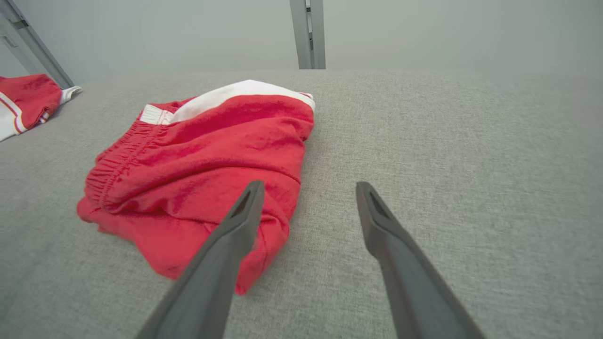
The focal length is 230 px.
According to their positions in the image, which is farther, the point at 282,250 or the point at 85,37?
the point at 85,37

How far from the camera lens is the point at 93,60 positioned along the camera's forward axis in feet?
2.656

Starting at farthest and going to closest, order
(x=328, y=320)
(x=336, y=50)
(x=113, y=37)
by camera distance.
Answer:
(x=113, y=37) → (x=336, y=50) → (x=328, y=320)

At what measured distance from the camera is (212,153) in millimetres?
146

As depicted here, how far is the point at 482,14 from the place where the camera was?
0.481 metres

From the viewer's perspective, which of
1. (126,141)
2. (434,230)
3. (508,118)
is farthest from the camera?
(508,118)

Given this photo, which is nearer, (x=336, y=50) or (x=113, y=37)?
(x=336, y=50)

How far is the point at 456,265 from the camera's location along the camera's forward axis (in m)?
0.130

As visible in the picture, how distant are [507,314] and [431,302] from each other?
0.096m

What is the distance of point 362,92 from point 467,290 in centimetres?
21.9

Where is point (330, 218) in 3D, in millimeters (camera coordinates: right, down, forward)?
(20, 34, 159)

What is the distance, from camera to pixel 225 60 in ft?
2.301

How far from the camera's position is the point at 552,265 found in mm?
123

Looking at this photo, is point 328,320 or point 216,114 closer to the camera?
point 328,320

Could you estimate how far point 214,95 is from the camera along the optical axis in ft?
0.609

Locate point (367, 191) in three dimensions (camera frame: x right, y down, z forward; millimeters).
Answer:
(28, 10, 98)

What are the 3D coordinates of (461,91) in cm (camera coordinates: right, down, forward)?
(18.1, -8.8, 26.0)

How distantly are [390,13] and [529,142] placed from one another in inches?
18.54

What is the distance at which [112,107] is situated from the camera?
1.093 ft

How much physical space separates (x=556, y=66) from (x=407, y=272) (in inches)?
29.73

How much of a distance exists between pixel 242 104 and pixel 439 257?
165mm

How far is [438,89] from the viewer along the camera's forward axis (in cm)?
26.7

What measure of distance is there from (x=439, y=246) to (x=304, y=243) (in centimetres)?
8.1
